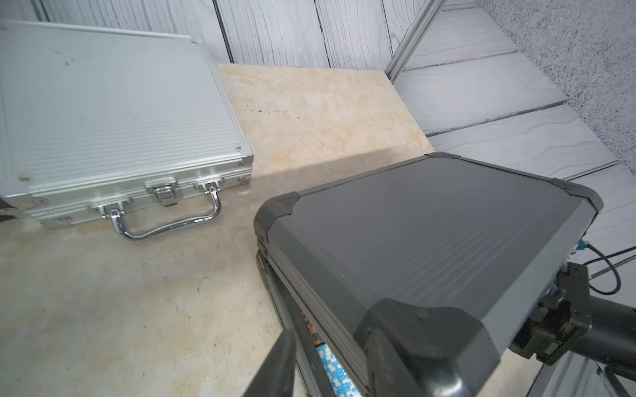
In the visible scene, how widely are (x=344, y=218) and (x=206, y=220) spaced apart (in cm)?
19.4

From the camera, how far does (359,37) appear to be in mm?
545

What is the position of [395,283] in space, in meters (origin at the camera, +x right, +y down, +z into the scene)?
(0.040, 0.041, 0.120)

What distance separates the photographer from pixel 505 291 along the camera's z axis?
117mm

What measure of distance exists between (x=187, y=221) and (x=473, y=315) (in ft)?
0.923

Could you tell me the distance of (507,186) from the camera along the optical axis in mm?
237

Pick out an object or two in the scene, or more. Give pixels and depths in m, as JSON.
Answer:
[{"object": "silver case", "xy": [113, 113], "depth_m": 0.230}]

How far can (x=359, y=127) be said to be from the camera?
0.479m

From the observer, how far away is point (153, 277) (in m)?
0.235

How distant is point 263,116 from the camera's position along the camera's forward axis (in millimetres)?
387

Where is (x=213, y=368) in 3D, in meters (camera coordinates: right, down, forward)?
(-0.109, 0.156, 0.224)

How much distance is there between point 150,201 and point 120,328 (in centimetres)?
12.2

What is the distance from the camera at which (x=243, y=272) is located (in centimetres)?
27.2

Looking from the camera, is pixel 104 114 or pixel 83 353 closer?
pixel 83 353

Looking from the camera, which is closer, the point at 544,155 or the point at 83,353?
the point at 83,353

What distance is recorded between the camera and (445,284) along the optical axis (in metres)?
0.120

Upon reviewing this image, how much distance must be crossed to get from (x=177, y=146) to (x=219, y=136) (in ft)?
0.152

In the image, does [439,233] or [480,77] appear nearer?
[439,233]
